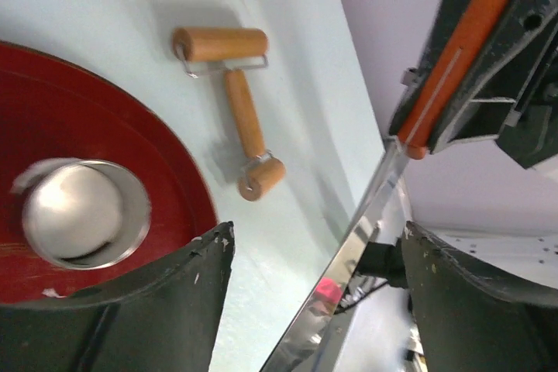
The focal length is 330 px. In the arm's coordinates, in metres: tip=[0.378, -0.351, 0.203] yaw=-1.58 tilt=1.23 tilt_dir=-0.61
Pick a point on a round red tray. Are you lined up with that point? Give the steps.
Round red tray: at (64, 115)
Where the gripper would land if lowered straight down: (109, 216)
Error right in the picture ≈ -0.029 m
Error up in the picture ≈ 0.071 m
Picture right, in the arm's axes = (cos(yaw), sin(yaw)) = (cos(-1.58), sin(-1.58)) = (-0.009, -1.000)
Picture up, in the arm's axes = (-sin(yaw), cos(yaw)) = (1.000, -0.009)
Move = error right * picture right + error up * picture up = -0.029 * (-0.009, -1.000) + 0.071 * (1.000, -0.009) = (0.071, 0.028) m
New position = tip + move = (0.378, -0.351) + (0.071, 0.028) = (0.449, -0.323) m
Distance to move = sqrt(0.071^2 + 0.028^2) = 0.076 m
Lined up (within 0.02 m)? 0.076 >= 0.02, so no
